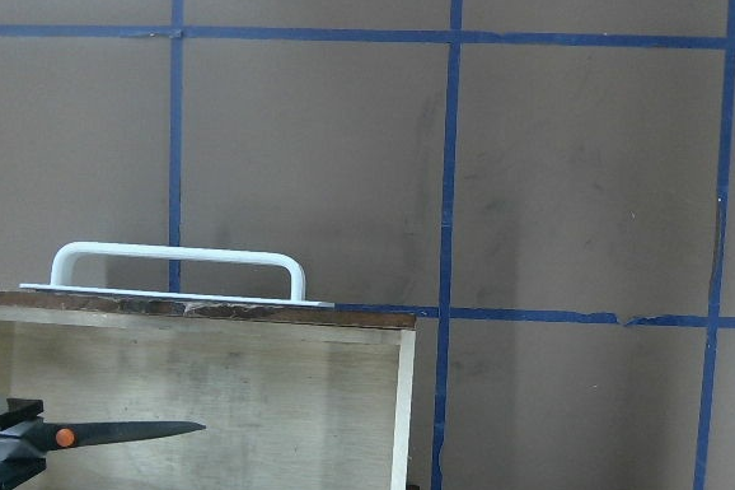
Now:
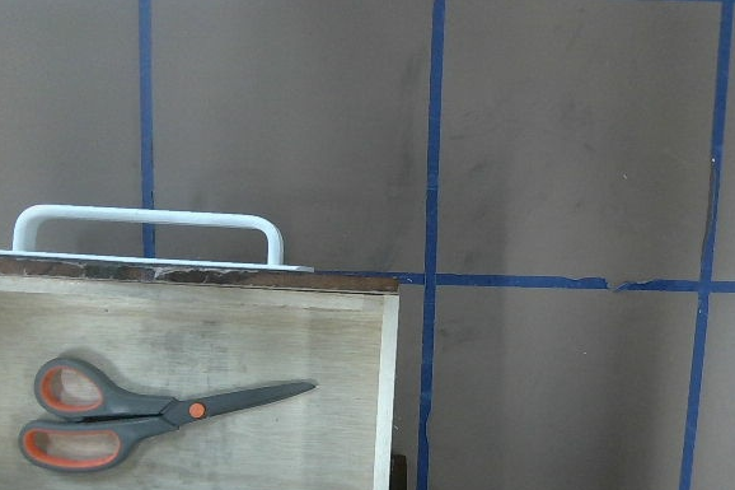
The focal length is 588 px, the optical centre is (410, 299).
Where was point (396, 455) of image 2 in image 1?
[410, 485]
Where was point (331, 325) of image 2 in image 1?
[349, 357]
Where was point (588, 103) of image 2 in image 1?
[597, 145]
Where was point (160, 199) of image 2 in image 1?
[187, 234]
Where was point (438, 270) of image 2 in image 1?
[451, 304]
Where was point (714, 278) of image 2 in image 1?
[721, 313]
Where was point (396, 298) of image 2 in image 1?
[412, 333]
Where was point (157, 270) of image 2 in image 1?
[187, 305]
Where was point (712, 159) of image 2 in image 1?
[718, 199]
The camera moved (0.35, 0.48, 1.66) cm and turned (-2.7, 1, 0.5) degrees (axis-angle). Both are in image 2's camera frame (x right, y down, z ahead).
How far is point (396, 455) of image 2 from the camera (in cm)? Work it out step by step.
Match in image 1: (410, 485)
Lens distortion: small
Corrected for the turn = (410, 485) rotated by (2.7, -1, -0.5) degrees = (401, 455)
Parallax in x = 401 − 396 = 5 px, too small to triangulate
Estimated depth ≈ 53.1 cm
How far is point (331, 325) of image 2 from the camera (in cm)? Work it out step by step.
Match in image 1: (349, 357)
Lens distortion: small
Corrected for the turn = (349, 357) rotated by (2.7, -1, -0.5) degrees = (339, 330)
Parallax in x = 339 − 331 = 8 px, too small to triangulate
Estimated depth ≈ 39.3 cm
